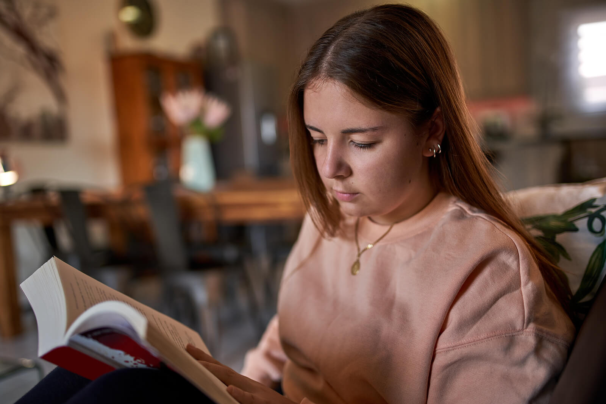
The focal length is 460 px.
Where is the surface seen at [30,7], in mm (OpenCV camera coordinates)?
(-2027, -1451, 3451)

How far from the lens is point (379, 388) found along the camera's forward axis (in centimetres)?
67

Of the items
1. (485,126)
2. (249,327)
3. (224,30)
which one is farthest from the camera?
(485,126)

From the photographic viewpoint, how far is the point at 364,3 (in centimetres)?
551

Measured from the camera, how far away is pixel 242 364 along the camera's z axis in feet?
6.73

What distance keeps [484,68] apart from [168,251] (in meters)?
4.38

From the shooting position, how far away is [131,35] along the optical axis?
175 inches

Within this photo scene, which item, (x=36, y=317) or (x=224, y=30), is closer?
(x=36, y=317)

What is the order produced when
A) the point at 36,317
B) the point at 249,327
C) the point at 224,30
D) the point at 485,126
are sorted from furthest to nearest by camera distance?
the point at 485,126, the point at 224,30, the point at 249,327, the point at 36,317

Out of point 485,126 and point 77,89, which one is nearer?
point 77,89

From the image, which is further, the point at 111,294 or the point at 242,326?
the point at 242,326

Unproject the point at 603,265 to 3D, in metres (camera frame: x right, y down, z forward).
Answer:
(0.42, 0.09, 0.65)

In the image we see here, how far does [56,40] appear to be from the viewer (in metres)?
3.73

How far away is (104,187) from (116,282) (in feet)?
6.30

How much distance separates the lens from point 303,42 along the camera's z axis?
247 inches

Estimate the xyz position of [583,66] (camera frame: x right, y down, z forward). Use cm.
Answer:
(288, -139, 477)

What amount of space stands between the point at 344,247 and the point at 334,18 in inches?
218

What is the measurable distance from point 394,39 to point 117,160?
13.4ft

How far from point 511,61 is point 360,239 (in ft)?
16.4

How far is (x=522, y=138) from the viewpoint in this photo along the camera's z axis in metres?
4.83

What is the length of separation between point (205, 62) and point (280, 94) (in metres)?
1.07

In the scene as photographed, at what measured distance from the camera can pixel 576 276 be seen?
2.25 feet

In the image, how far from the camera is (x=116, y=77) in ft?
14.0
